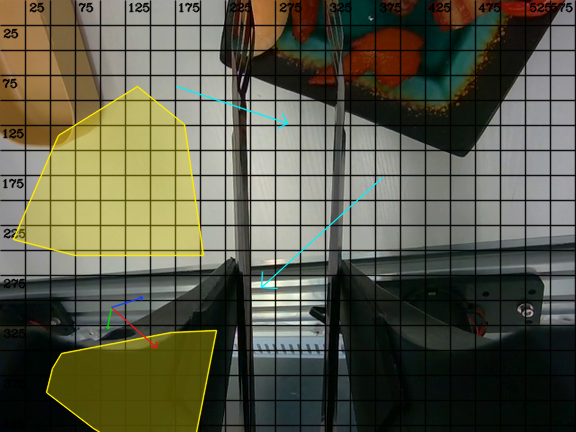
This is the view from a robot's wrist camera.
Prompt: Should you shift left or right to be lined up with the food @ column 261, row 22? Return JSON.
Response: {"estimate": "left"}

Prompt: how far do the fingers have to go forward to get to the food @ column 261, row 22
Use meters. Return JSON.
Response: {"estimate_m": 0.188}

